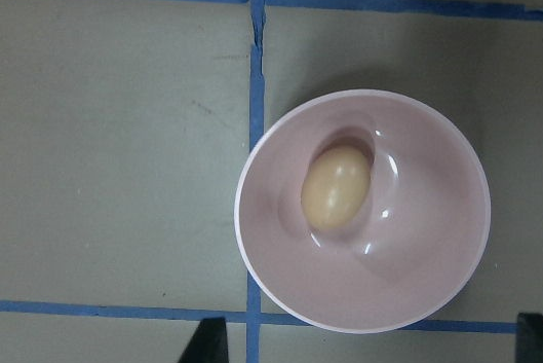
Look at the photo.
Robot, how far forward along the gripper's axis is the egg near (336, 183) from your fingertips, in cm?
15.5 centimeters forward.

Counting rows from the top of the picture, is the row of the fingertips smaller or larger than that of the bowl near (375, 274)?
The row number is larger for the fingertips.

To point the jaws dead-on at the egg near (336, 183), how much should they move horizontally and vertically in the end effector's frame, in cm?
The in-plane displacement from the gripper axis to the egg near (336, 183) amounts to 1.0 centimeters to the left and 2.3 centimeters up.

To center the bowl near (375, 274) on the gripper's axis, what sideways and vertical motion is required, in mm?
The gripper should go 17 millimeters to the right and 42 millimeters down.

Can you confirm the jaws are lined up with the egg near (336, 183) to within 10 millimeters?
Nope

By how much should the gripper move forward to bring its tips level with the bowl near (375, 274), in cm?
16.6 centimeters ahead.

